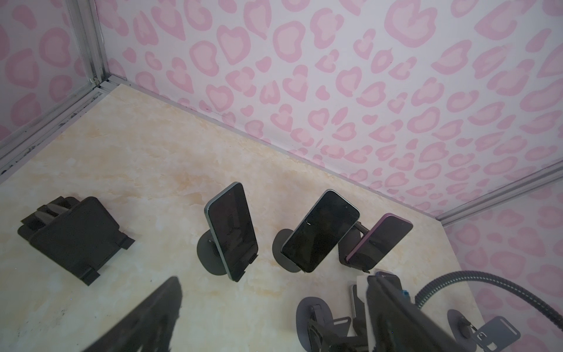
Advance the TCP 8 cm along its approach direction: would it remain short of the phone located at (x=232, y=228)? Yes.
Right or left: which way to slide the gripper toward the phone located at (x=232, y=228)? Left.
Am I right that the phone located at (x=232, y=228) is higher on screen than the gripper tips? Yes.
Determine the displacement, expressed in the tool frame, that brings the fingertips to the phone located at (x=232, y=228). 6.0 cm to the left, then 11.4 cm down, then 17.5 cm forward.
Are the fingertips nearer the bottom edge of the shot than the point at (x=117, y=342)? No.
